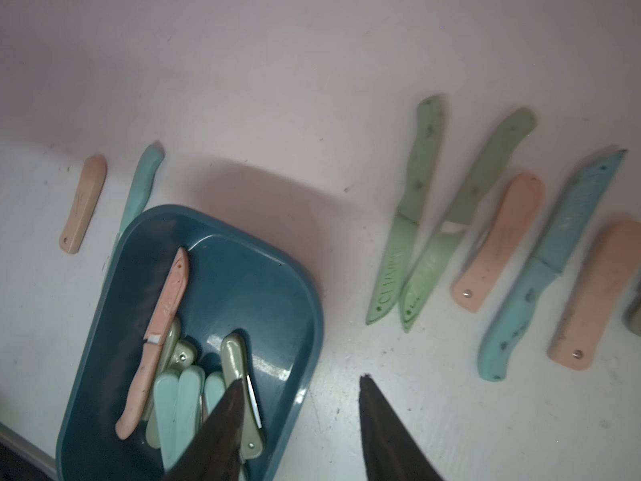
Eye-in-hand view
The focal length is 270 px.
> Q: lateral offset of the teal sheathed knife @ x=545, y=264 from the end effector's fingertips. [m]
right: 0.172
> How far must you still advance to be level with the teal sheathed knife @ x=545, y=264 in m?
0.106
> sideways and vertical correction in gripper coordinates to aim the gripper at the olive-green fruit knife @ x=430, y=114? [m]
right: 0.095, up: 0.076
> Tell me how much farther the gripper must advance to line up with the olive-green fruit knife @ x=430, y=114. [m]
0.167
